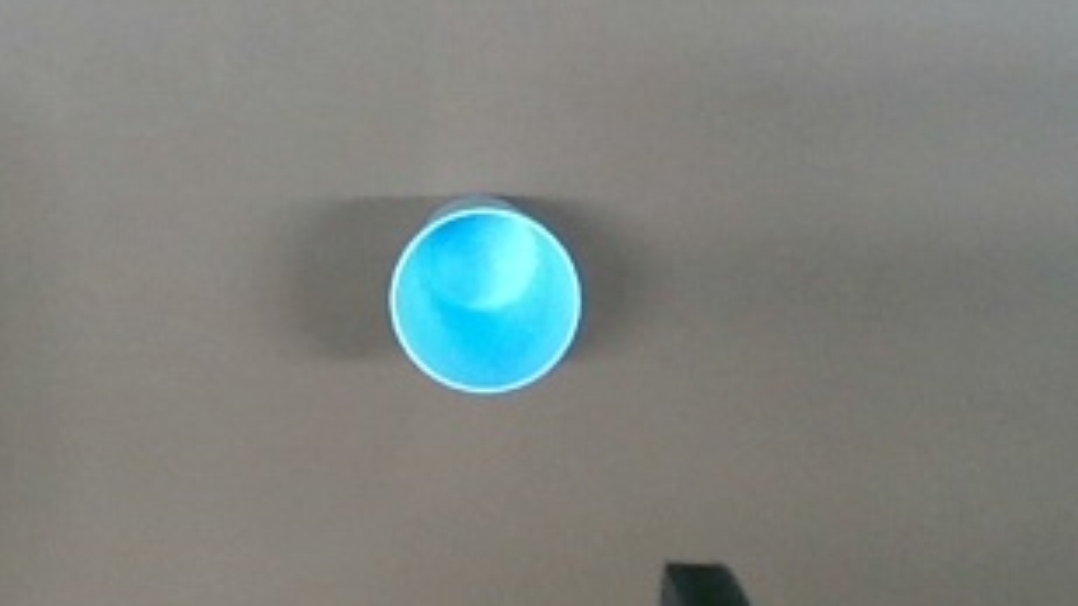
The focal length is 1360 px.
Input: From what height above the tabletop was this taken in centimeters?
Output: About 62.2 centimetres
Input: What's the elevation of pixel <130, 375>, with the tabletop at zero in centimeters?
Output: About 0.0 centimetres
